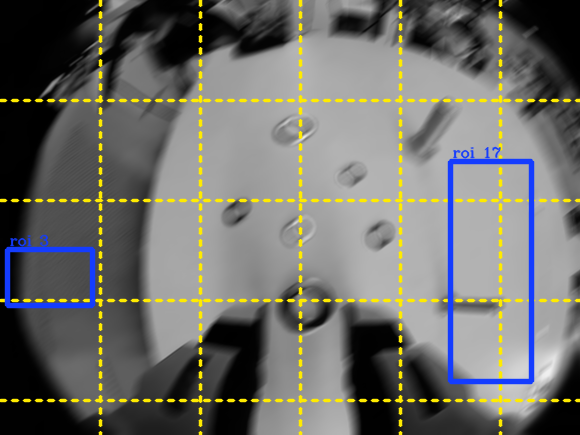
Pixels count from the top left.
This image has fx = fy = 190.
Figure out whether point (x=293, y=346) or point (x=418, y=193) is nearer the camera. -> point (x=293, y=346)
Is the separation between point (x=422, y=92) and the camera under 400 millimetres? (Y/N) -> Y
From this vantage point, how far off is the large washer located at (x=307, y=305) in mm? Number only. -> 122
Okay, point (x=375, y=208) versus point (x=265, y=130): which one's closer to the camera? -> point (x=375, y=208)
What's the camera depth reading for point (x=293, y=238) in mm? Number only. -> 137
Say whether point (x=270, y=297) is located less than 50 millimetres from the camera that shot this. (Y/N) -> N
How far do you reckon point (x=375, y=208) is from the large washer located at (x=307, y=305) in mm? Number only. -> 88
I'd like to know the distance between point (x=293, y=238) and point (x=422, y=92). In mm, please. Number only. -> 290
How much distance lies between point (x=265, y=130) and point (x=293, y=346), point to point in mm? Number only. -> 187
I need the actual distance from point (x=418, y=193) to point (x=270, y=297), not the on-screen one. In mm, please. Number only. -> 148
